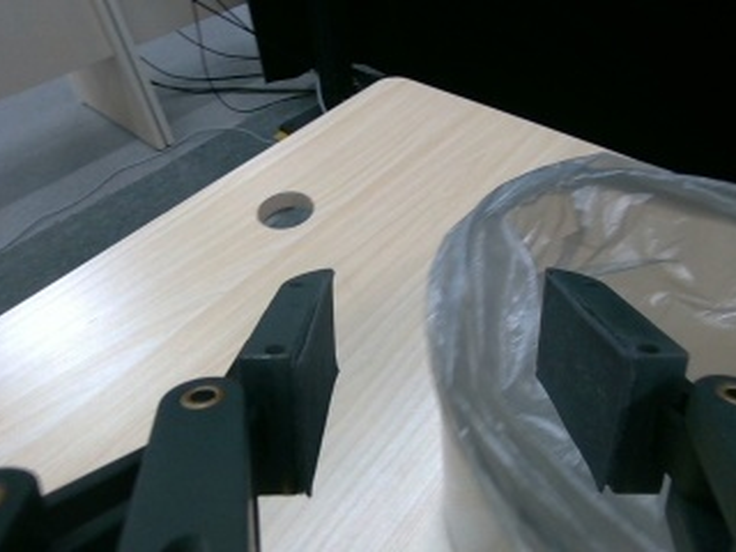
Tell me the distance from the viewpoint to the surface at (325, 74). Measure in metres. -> 1.549
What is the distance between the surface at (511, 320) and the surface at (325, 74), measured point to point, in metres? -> 1.543
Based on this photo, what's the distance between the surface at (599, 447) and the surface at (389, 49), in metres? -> 1.520
